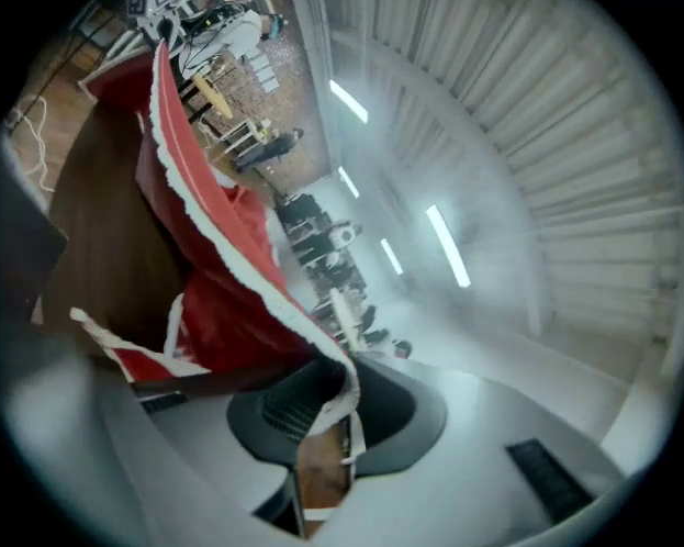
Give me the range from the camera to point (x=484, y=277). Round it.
about 2.3 metres
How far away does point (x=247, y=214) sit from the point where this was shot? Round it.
about 0.6 metres
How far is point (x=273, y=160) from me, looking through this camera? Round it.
about 4.0 metres
